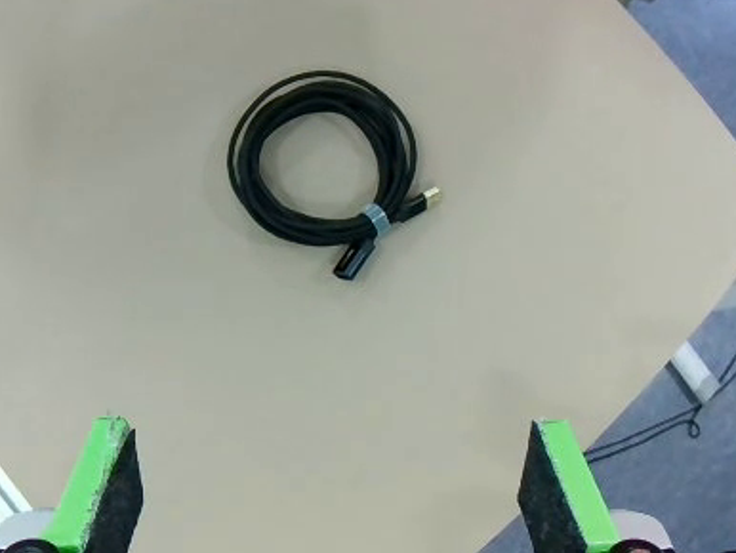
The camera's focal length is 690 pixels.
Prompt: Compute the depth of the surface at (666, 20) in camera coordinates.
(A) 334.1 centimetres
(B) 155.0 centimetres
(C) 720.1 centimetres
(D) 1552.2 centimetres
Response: B

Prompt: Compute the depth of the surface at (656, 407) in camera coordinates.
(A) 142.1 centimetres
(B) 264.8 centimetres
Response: A

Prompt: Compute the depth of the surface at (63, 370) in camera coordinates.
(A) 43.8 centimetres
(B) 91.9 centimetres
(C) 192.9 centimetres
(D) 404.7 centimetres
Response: A

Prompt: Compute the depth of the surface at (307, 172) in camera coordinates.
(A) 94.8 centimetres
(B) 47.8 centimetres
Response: B

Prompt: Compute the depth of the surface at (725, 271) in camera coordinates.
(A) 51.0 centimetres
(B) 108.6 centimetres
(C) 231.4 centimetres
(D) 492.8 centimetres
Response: A

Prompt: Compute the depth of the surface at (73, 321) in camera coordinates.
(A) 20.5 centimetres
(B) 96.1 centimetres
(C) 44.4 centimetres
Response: C

